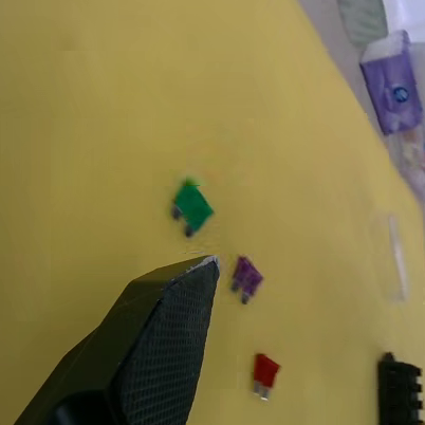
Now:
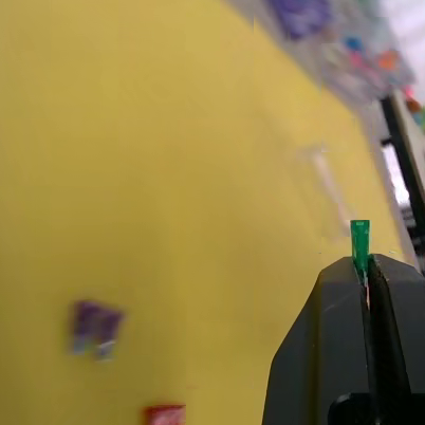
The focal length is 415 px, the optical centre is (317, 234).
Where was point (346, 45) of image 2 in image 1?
[424, 148]
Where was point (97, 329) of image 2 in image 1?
[246, 281]
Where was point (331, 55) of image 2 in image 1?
[410, 153]
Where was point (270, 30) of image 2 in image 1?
[370, 119]
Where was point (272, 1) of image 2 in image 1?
[376, 98]
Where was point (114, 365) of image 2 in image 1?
[249, 312]
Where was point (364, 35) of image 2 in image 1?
out of view
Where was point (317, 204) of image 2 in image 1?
[382, 266]
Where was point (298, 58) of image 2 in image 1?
[385, 147]
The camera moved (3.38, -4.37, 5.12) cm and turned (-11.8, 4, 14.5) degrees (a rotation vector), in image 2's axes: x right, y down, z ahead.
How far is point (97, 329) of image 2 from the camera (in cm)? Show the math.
In image 1: (246, 281)
Lens distortion: small
Corrected for the turn = (246, 281) rotated by (11.8, -4, -14.5) degrees = (220, 216)
Parallax in x = 220 − 97 = 123 px
Pixels from centre = 220 − 317 = -97 px
Depth = (focal length × move right − pixels from centre × move ahead) ÷ parallax = (415 × 3.38 − (-97) × 5.12) ÷ 123 = (1402.7 − (-496.64)) ÷ 123 = 1899.34 ÷ 123 = 15.4 cm
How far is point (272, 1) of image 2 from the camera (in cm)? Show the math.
In image 1: (376, 98)
Lens distortion: small
Corrected for the turn = (376, 98) rotated by (11.8, -4, -14.5) degrees = (301, -11)
Parallax in x = 301 − 272 = 29 px
Pixels from centre = 301 − 317 = -16 px
Depth = (focal length × move right − pixels from centre × move ahead) ÷ parallax = (415 × 3.38 − (-16) × 5.12) ÷ 29 = (1402.7 − (-81.92)) ÷ 29 = 1484.62 ÷ 29 = 51.2 cm
